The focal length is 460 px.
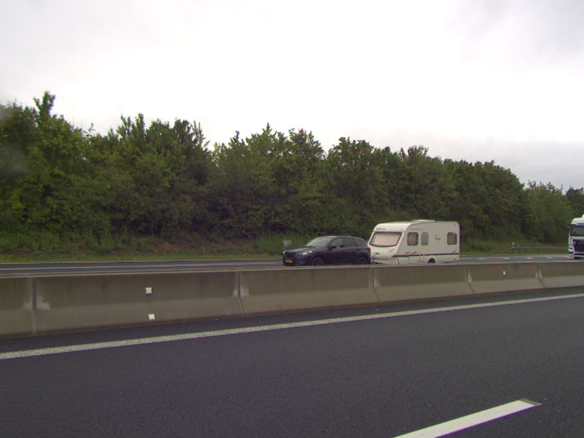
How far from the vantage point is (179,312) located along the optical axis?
24.6 ft

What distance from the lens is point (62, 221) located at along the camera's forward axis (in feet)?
95.2

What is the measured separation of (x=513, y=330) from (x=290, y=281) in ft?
12.6

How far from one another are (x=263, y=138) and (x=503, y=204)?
4204 centimetres

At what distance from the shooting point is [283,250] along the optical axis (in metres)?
39.3

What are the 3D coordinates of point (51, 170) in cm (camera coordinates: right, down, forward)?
(-1683, -332, 3048)

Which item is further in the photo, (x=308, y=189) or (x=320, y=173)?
(x=320, y=173)

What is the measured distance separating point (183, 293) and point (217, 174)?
31001 mm

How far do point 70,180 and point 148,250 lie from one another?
24.6 feet

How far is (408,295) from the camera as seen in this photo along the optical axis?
36.2ft

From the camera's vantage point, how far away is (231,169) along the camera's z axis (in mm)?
37708

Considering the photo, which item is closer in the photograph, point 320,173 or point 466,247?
point 466,247

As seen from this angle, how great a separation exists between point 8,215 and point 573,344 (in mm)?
29106

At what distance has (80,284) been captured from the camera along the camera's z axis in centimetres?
665

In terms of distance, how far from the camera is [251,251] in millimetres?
36166

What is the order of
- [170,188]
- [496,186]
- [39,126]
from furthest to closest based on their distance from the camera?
[496,186] → [170,188] → [39,126]

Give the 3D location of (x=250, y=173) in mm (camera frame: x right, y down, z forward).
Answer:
(-3514, -3749, 38803)

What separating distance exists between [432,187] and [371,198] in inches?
456

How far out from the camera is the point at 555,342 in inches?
277

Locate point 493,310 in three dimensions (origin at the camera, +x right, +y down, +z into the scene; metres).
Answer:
(3.94, 1.76, 9.64)

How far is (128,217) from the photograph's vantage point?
32.2 meters

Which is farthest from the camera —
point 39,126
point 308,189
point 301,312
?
point 308,189
